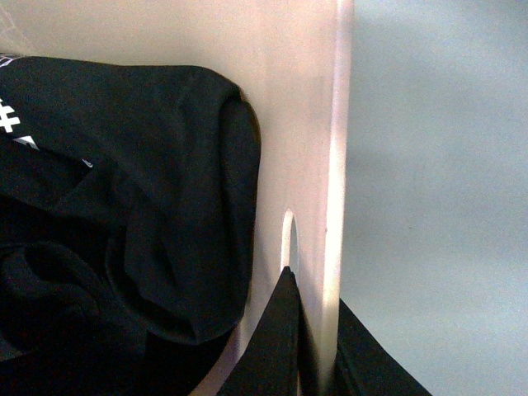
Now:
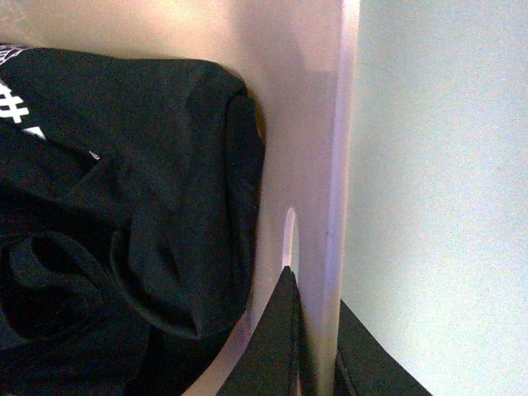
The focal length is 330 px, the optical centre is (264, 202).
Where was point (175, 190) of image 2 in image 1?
[169, 195]
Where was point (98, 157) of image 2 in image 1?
[91, 165]
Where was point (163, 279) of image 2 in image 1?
[160, 285]
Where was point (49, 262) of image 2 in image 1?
[42, 272]
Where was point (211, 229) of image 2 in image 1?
[207, 233]
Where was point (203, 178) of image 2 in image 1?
[197, 182]
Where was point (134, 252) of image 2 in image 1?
[130, 258]
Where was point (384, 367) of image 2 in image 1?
on the gripper
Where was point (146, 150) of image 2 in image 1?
[139, 156]
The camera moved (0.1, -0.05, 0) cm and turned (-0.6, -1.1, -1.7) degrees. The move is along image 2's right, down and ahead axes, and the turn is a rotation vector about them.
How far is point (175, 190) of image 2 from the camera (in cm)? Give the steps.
In image 1: (169, 195)
Lens distortion: small
Corrected for the turn = (169, 195) rotated by (0.6, 1.1, 1.7) degrees = (176, 189)
Shift in x = 176 − 175 = 1 px, too small to triangulate
Estimated depth ≈ 22.1 cm
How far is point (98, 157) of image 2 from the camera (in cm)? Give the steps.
In image 1: (91, 165)
Lens distortion: small
Corrected for the turn = (91, 165) rotated by (0.6, 1.1, 1.7) degrees = (100, 157)
Shift in x = 100 − 98 = 2 px, too small to triangulate
Estimated depth ≈ 25.5 cm
